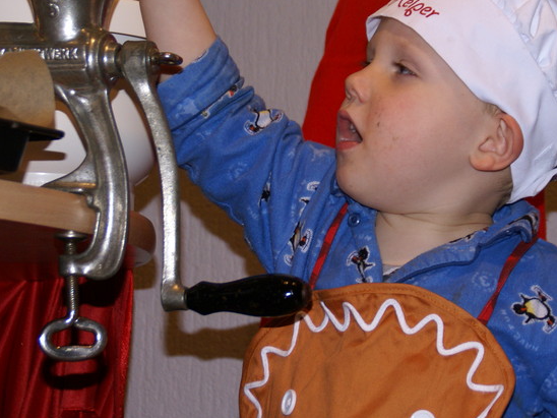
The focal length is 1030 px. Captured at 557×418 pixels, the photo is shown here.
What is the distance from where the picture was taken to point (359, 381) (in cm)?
83

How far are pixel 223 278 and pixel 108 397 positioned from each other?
340mm

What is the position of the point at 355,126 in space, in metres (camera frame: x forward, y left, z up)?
(0.93, -0.07, 0.07)

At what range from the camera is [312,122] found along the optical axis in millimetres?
1074

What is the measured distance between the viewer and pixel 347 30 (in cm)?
107

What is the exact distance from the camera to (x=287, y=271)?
0.97m

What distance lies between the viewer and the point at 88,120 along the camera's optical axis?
0.72 meters

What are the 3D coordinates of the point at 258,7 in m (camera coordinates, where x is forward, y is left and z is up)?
(1.34, 0.03, 0.26)

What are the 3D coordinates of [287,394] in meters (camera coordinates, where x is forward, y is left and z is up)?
(0.87, -0.01, -0.16)

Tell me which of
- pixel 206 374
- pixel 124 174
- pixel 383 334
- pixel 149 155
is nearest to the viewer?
pixel 124 174

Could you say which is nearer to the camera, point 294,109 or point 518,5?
point 518,5

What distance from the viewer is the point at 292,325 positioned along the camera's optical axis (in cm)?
91

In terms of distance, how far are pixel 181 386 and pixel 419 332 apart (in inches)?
21.7

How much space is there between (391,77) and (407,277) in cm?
18

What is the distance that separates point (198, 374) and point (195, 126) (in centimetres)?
46

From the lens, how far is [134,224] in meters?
0.76

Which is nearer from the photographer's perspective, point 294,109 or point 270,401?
point 270,401

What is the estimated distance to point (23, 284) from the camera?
3.29ft

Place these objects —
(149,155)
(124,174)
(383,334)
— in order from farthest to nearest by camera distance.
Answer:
(149,155) > (383,334) > (124,174)

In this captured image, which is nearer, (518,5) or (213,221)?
(518,5)

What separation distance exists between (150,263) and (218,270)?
89 millimetres

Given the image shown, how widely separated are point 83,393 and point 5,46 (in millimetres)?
399

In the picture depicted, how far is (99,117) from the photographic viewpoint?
721 mm
